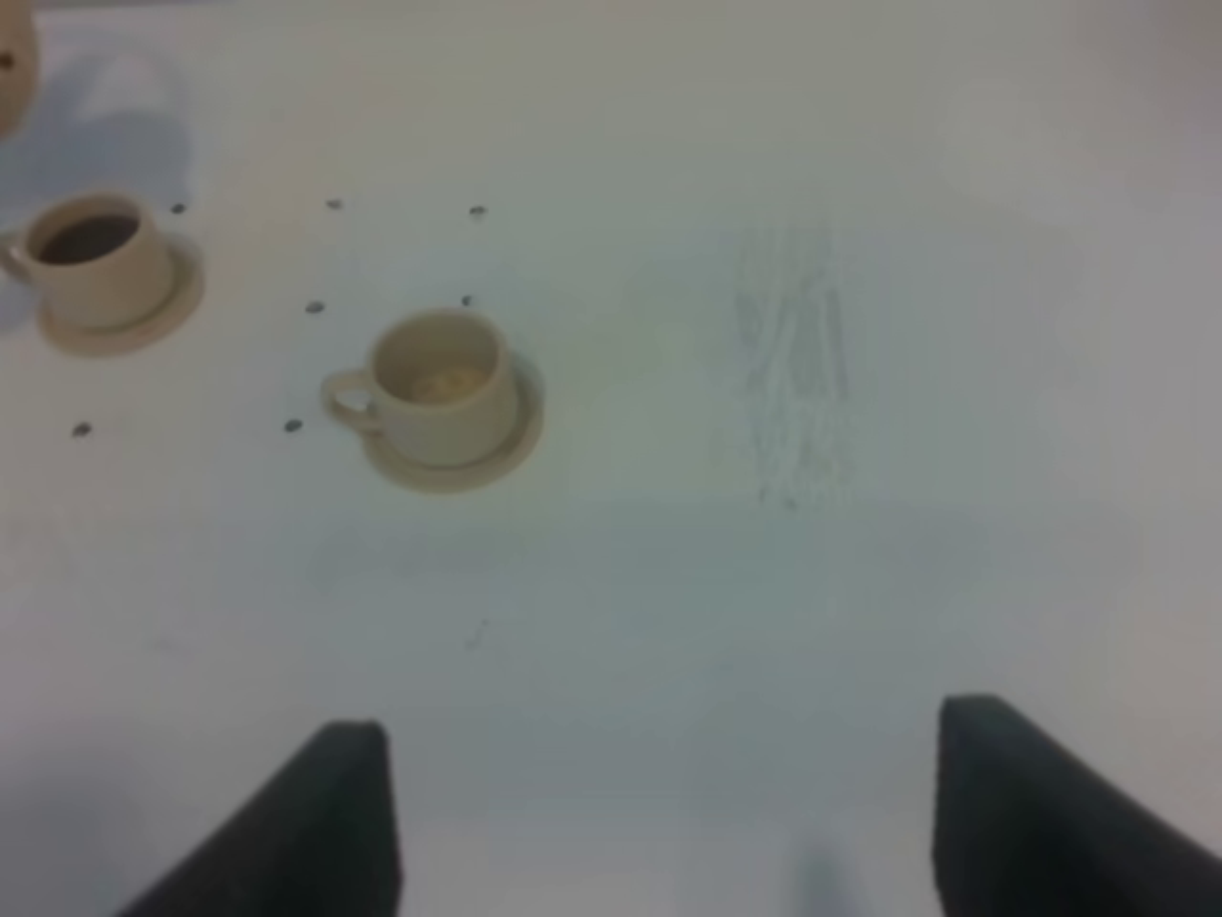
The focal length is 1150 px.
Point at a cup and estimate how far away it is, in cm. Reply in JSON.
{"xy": [96, 253], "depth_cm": 51.7}
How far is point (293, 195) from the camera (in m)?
0.58
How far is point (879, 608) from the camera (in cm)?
40.4
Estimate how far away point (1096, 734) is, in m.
0.37
